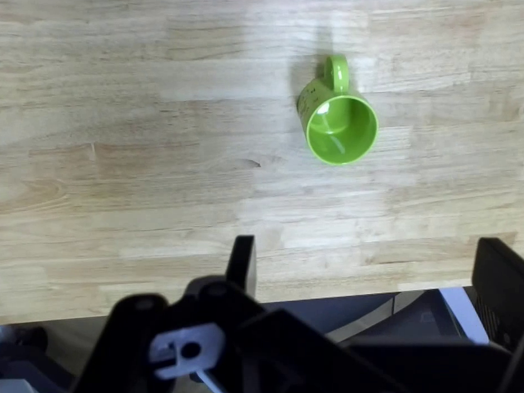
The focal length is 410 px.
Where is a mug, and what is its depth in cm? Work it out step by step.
Position in the image: (341, 131)
Edges: (314, 78), (358, 159)
Size in pixels = sqrt((358 - 314)^2 + (159 - 78)^2) = 92 px
Real size ≈ 12.0 cm
Depth = focal length * real size / size in pixels = 410 * 12.0 / 92 = 53.5 cm
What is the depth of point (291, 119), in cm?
55.8
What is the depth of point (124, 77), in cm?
51.0
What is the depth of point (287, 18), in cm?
49.2
